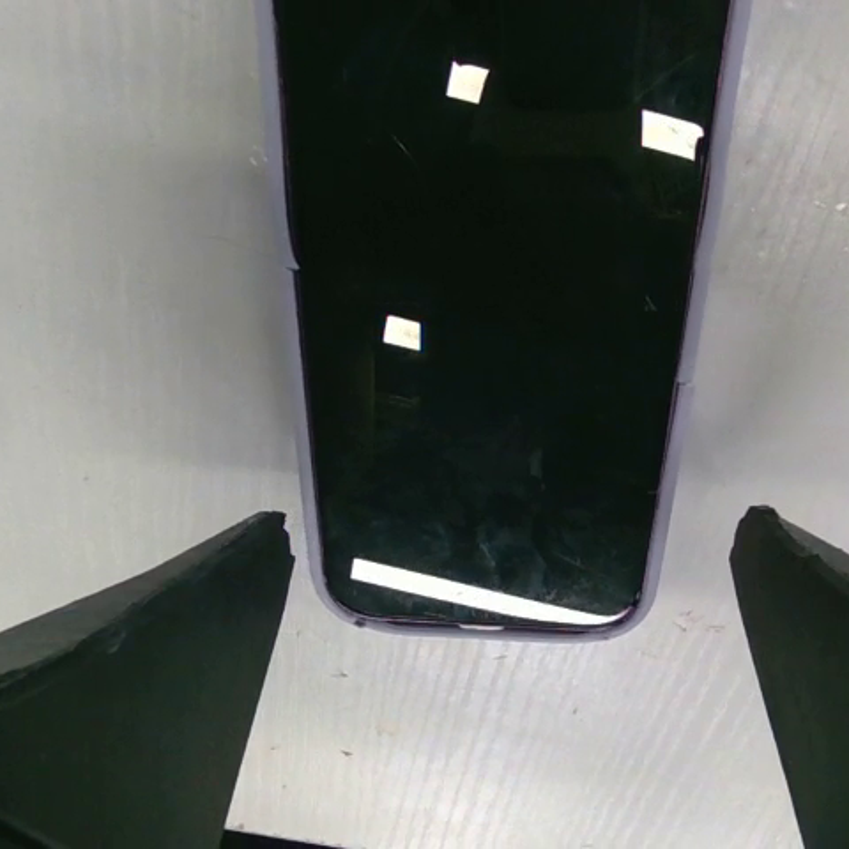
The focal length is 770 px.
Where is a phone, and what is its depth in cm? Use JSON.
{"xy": [492, 124], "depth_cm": 13.0}
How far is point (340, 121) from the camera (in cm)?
13.0
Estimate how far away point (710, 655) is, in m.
0.195
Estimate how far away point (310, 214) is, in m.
0.137
